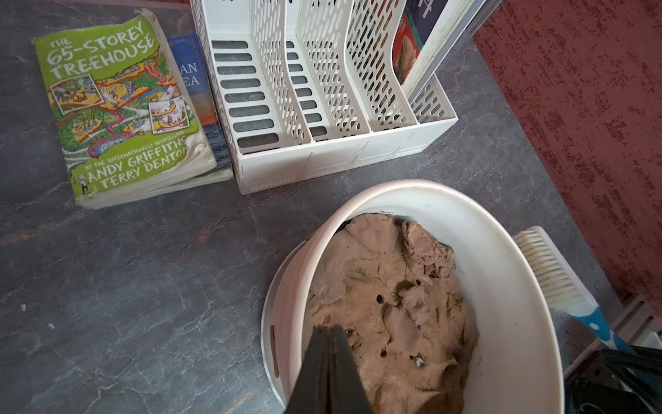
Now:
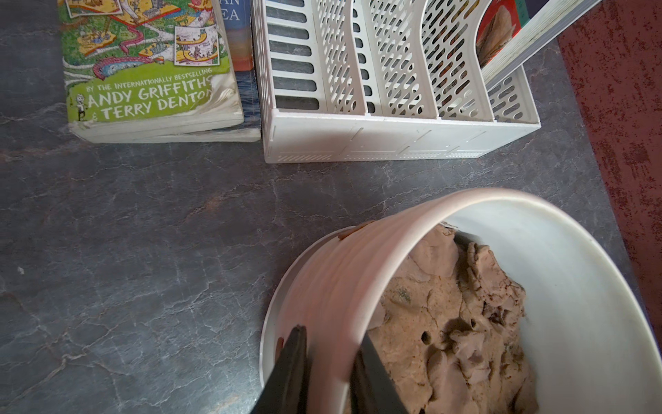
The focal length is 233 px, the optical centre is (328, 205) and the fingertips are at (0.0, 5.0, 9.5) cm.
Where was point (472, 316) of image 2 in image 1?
[417, 277]
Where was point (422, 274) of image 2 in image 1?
[371, 253]
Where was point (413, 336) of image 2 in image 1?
[370, 299]
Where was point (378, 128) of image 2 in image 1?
[324, 150]
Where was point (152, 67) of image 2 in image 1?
[135, 139]
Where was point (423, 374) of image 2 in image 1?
[380, 325]
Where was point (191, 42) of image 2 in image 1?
[163, 113]
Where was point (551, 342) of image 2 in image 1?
[477, 283]
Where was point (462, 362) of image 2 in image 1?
[409, 311]
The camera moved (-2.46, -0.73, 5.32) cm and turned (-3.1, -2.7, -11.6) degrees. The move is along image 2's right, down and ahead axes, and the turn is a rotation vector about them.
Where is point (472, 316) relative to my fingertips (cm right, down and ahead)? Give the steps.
Same point in image 1: (417, 277)
Lens distortion: small
Corrected for the turn = (417, 277) rotated by (3.1, 2.7, 11.6) degrees = (413, 282)
Shift in x = 413 − 472 = -59 px
Pixels from centre = 413 − 328 = 85 px
Depth = (focal length × move right − pixels from centre × move ahead) ÷ shift = (233 × (-2.46) − 85 × 5.32) ÷ (-59) = (-573.18 − 452.2) ÷ (-59) = -1025.38 ÷ (-59) = 17.4 cm
Right of the camera ≈ 10.9 cm
Down from the camera ≈ 7.7 cm
From the fingertips = (right, down, depth) − fingertips = (10.9, 7.7, 17.4) − (0.0, 5.0, 9.5) = (10.9, 2.7, 7.9) cm
Between the fingers? no
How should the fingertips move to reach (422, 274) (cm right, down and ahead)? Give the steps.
Same point in image 1: (371, 253)
Lens distortion: small
Corrected for the turn = (371, 253) rotated by (3.1, 2.7, 11.6) degrees = (373, 249)
Shift in x = 373 − 422 = -49 px
Pixels from centre = 373 − 328 = 45 px
Depth = (focal length × move right − pixels from centre × move ahead) ÷ shift = (233 × (-2.46) − 45 × 5.32) ÷ (-49) = (-573.18 − 239.4) ÷ (-49) = -812.58 ÷ (-49) = 16.6 cm
Right of the camera ≈ 6.7 cm
Down from the camera ≈ 4.6 cm
From the fingertips = (right, down, depth) − fingertips = (6.7, 4.6, 16.6) − (0.0, 5.0, 9.5) = (6.7, -0.4, 7.1) cm
Between the fingers? no
